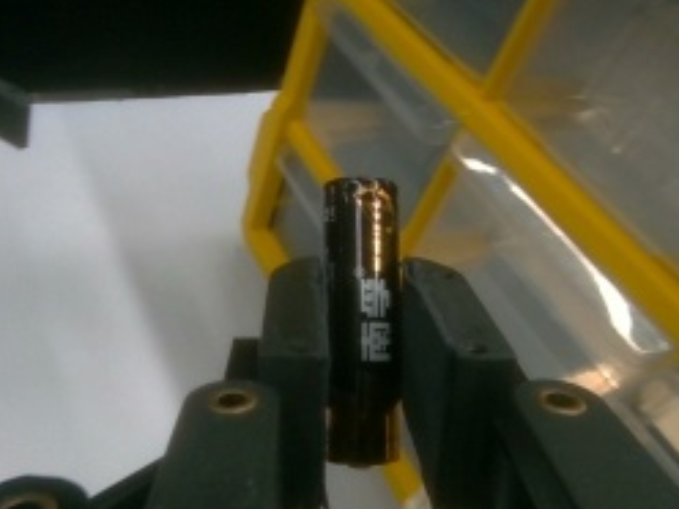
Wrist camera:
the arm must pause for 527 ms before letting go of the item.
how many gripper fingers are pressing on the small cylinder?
two fingers

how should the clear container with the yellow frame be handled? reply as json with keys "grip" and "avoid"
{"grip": "hold it by the yellow frame", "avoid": "pressing hard on the clear panels"}

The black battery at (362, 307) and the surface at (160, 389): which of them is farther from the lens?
That's the surface at (160, 389).

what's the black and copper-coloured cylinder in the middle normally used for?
it's a battery, used to power small electronic devices.

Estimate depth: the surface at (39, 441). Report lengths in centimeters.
Somewhere near 30.4 cm.

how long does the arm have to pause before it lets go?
527 ms

